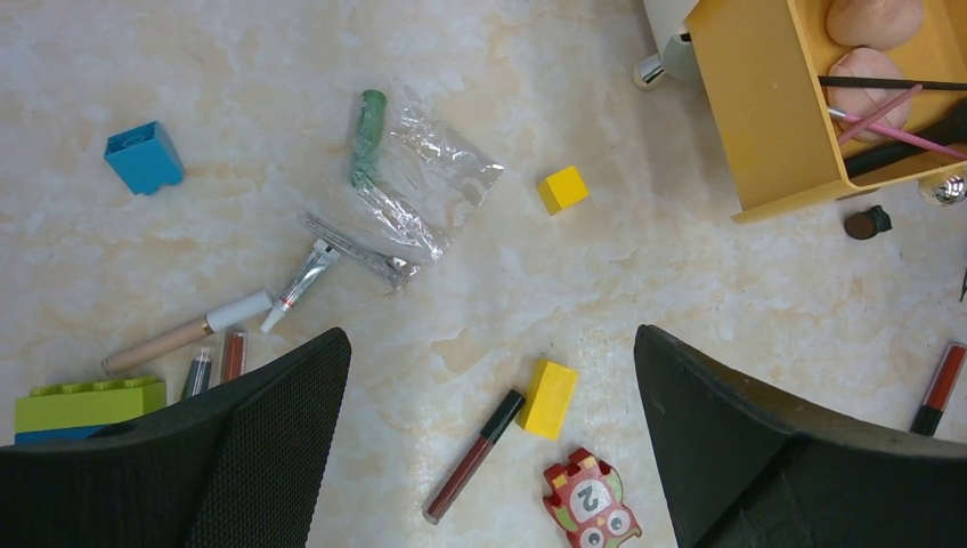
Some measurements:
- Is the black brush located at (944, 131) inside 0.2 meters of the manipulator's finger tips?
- nope
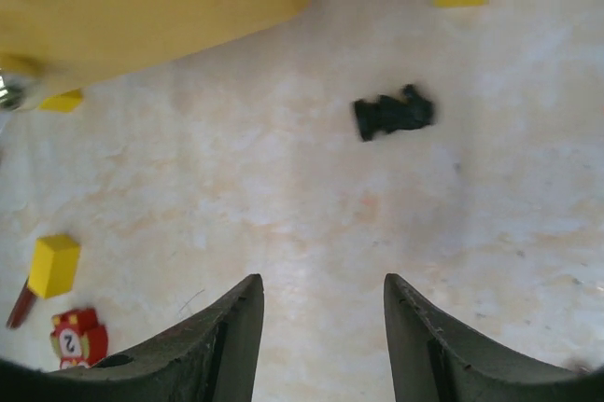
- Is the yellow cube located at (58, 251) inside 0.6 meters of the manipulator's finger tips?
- yep
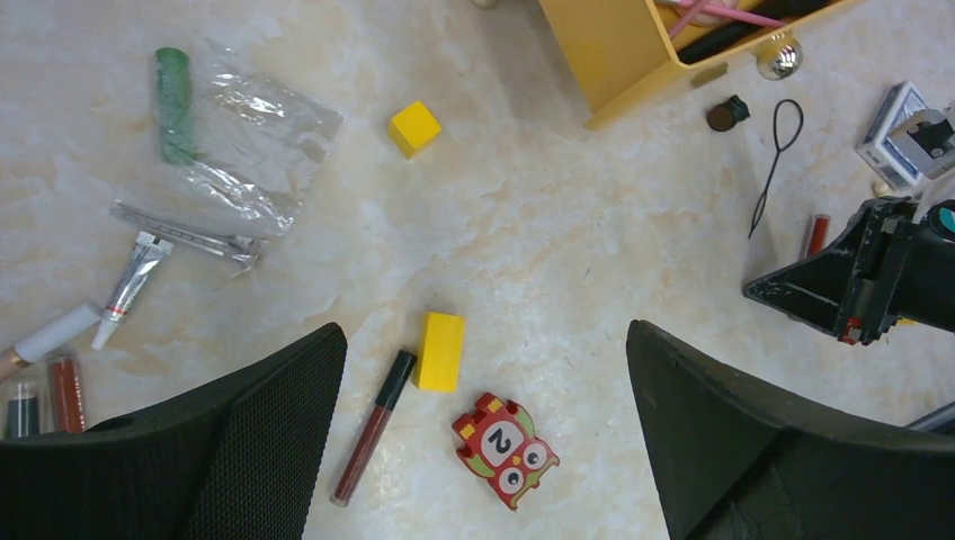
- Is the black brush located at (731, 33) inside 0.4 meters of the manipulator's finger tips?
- yep
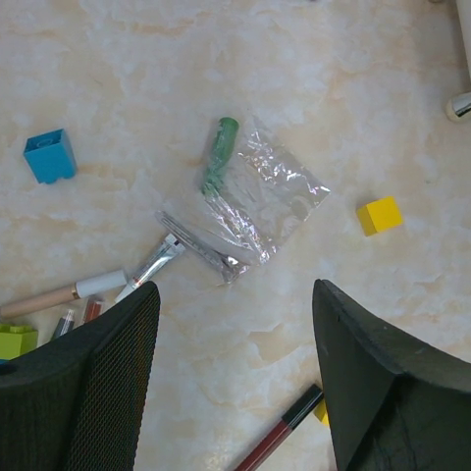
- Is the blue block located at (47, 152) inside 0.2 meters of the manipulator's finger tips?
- nope
